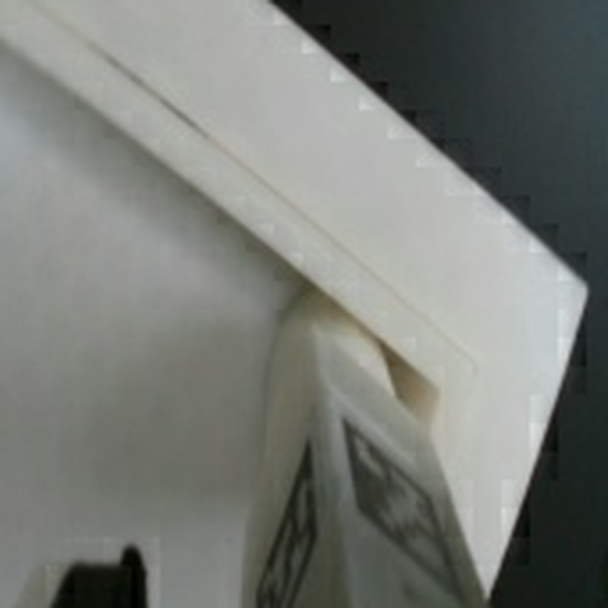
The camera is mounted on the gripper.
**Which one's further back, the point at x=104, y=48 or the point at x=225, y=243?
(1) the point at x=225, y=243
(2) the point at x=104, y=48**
(1) the point at x=225, y=243

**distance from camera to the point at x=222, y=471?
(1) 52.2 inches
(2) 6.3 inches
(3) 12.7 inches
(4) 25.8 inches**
(2) 6.3 inches

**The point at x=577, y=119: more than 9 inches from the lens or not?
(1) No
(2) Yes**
(1) No

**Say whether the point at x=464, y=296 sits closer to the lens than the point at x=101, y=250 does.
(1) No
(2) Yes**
(2) Yes

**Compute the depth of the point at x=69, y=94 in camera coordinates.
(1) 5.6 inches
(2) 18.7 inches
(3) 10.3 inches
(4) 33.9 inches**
(1) 5.6 inches

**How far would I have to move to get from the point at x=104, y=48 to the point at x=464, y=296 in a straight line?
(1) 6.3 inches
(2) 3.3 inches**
(2) 3.3 inches

